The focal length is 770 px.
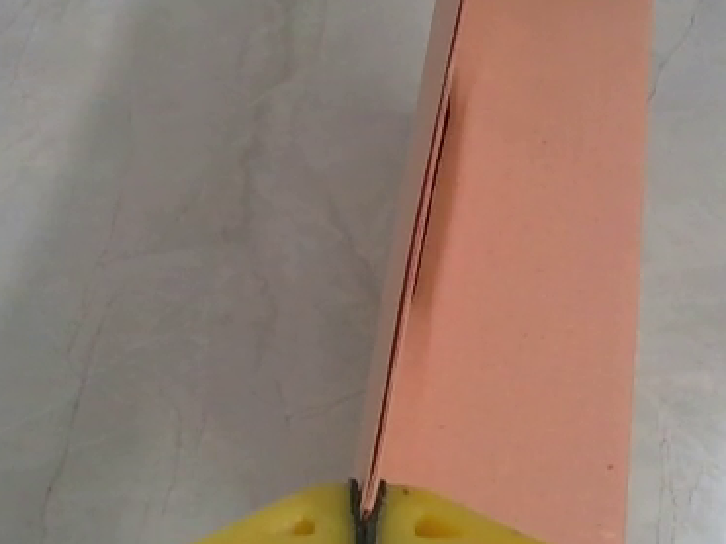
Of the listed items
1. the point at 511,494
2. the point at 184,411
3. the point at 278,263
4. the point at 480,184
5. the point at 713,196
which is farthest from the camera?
the point at 713,196

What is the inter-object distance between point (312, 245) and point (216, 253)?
30 mm

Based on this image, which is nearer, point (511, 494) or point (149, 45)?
point (511, 494)

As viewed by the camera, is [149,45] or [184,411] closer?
[184,411]

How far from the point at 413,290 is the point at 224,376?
113 millimetres

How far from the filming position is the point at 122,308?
23.3 centimetres

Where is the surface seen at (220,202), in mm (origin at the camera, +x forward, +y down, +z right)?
(251, -23, -47)

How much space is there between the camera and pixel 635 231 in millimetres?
139

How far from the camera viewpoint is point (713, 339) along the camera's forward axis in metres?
0.243

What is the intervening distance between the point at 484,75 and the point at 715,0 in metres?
0.208

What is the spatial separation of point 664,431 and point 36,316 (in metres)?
0.191

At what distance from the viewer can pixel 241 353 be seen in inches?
9.07

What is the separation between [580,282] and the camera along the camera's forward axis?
13.3cm

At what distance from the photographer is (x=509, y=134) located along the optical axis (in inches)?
5.65

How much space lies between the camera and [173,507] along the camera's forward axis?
21.1cm

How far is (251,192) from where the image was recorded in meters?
0.253

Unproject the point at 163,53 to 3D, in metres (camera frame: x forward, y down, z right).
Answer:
(0.274, -0.079, -0.072)

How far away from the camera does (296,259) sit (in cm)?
24.4

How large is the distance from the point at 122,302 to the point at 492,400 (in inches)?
5.73

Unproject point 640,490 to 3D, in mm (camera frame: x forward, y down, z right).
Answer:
(222, 63, 80)

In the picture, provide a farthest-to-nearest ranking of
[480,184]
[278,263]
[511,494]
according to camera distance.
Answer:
[278,263] → [480,184] → [511,494]

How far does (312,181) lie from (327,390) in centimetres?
7.2
